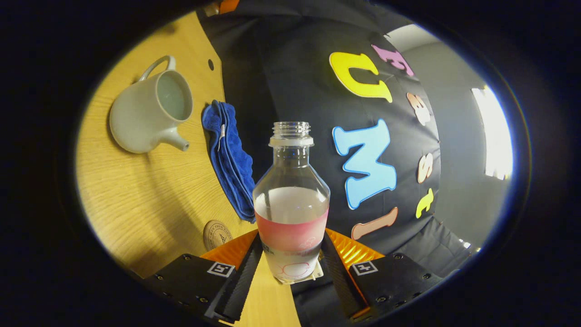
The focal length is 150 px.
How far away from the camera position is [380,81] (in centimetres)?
53.8

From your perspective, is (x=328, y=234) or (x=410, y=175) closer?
(x=328, y=234)

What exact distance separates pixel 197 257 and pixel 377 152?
693 millimetres

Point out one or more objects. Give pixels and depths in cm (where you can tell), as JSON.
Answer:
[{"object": "white teapot", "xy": [150, 113]}, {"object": "round coaster", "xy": [217, 235], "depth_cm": 18.3}, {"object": "clear water bottle", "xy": [291, 200]}]

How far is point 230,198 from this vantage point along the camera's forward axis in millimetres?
286

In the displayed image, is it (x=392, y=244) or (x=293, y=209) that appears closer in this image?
(x=293, y=209)

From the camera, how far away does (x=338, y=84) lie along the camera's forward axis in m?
0.508

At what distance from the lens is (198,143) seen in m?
0.246

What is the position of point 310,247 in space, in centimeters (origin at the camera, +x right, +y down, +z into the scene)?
(1.4, 7.1, 9.8)

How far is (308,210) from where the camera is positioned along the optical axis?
8.8 cm

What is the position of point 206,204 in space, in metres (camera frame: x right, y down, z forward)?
(-0.146, 0.073, 0.213)

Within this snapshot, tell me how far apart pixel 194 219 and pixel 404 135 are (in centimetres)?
91.5

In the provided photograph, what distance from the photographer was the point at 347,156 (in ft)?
1.795

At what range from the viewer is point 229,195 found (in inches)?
11.24

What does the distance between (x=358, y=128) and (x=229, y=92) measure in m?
0.551

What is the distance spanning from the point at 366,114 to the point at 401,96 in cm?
38.2

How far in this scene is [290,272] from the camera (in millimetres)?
108

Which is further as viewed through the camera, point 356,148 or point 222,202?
point 356,148
